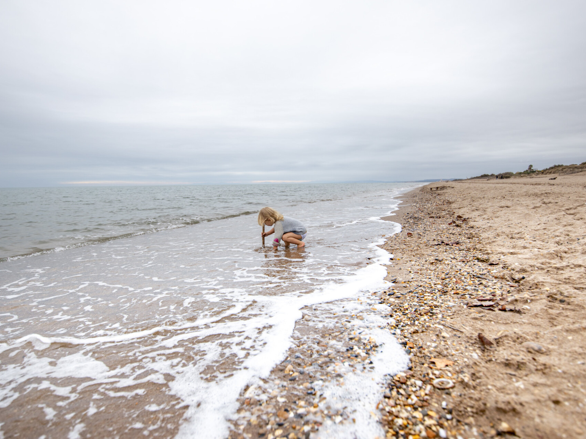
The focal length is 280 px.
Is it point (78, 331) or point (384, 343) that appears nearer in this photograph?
point (384, 343)

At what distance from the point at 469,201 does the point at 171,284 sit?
15.7 meters

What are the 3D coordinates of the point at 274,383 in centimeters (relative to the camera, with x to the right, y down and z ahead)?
(-17, 148, 251)

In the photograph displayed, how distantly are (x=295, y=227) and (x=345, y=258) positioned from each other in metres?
2.01

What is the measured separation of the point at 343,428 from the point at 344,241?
6919mm

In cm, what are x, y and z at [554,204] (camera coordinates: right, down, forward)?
(857, -47, 945)

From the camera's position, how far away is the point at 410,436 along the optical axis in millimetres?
1845

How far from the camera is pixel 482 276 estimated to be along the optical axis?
4554 millimetres

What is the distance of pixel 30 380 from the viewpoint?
2750mm

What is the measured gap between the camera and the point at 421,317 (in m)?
3.44

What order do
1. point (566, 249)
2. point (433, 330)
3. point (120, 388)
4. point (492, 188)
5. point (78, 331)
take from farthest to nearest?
point (492, 188), point (566, 249), point (78, 331), point (433, 330), point (120, 388)

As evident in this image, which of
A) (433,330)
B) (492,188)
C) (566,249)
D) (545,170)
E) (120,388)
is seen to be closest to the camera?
(120,388)

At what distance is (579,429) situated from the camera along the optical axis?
5.41ft

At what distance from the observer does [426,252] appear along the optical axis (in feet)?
21.3

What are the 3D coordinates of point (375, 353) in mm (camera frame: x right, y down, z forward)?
(820, 1340, 2807)

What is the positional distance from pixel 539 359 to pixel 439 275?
8.30ft

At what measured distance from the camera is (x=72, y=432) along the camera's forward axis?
2.12 meters

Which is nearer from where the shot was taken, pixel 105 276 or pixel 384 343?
pixel 384 343

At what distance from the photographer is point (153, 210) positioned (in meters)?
21.9

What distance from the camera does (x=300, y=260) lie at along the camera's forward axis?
22.4ft

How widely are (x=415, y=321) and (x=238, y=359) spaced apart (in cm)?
209

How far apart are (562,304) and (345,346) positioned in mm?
2471

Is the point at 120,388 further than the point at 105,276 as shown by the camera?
No
